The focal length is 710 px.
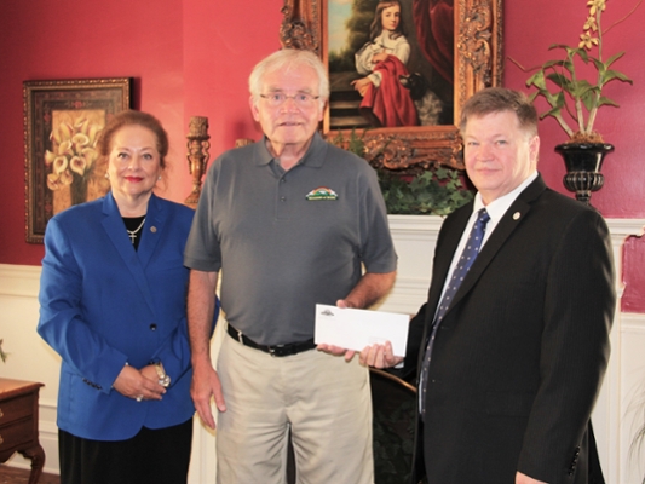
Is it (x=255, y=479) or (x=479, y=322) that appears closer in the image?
(x=479, y=322)

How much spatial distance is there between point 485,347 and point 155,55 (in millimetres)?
3268

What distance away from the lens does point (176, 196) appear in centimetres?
417

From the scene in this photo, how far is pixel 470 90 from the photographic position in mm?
3048

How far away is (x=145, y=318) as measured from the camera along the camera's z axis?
2231 millimetres

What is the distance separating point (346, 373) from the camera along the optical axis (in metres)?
2.22

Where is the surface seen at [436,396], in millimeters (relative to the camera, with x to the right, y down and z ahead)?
(279, 378, 1731)

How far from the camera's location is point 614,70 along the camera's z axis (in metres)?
2.74

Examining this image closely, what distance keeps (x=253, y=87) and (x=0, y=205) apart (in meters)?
3.09

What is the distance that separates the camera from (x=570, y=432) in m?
1.51

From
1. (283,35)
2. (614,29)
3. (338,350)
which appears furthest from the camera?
(283,35)

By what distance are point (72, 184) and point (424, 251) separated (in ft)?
7.93

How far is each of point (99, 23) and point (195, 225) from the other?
268 centimetres

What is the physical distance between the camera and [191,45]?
374 centimetres

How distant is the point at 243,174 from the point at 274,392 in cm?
68

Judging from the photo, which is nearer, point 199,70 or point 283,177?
point 283,177

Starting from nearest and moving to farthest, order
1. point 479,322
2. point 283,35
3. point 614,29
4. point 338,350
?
point 479,322 → point 338,350 → point 614,29 → point 283,35

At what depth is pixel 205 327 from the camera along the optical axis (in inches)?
90.0

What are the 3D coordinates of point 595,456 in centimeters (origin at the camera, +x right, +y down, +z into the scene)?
(68, 54, 176)

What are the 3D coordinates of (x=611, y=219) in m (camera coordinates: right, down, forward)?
(1.11, -0.09, 2.70)

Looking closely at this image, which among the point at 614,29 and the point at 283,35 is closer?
the point at 614,29

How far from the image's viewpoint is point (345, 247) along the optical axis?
216cm

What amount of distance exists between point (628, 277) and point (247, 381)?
171cm
